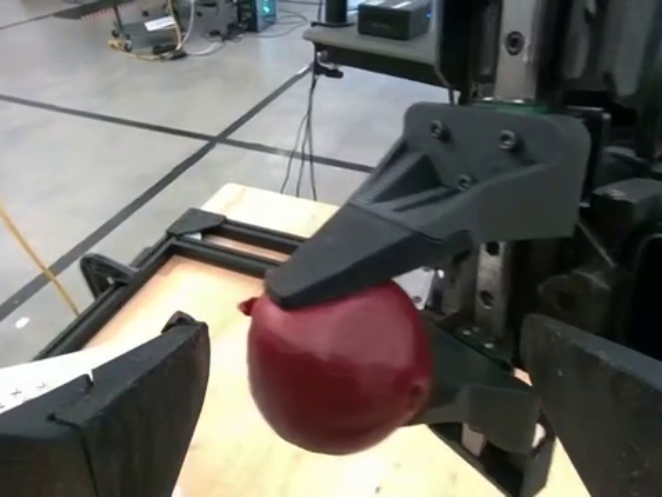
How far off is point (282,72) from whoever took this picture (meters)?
3.580 meters.

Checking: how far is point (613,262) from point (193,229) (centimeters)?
53.5 centimeters.

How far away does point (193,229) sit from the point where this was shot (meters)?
0.593 meters.

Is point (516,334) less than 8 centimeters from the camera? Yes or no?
No.

